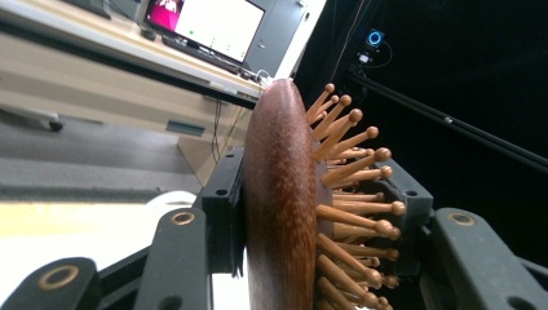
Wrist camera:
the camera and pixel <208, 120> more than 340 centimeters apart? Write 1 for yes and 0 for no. 0
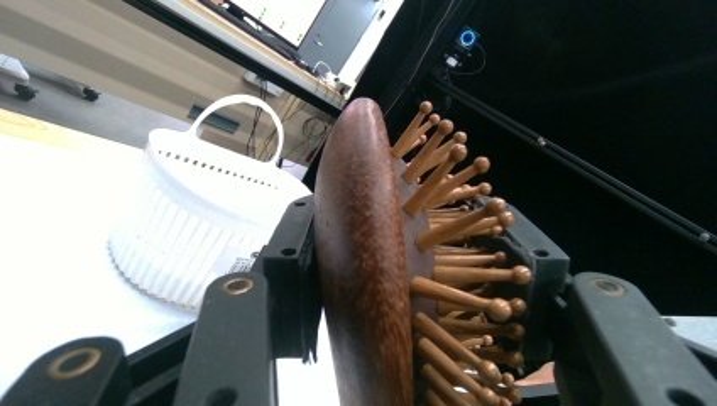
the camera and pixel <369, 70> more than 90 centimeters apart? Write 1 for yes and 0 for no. 1
